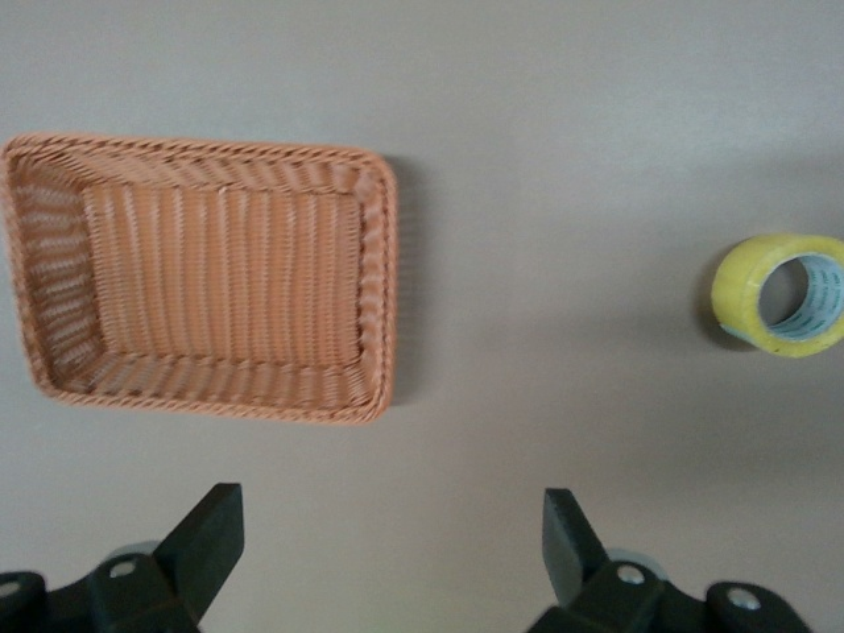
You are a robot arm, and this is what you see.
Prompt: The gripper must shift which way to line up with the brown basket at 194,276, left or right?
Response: left

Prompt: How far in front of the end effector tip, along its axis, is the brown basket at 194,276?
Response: about 13.8 inches

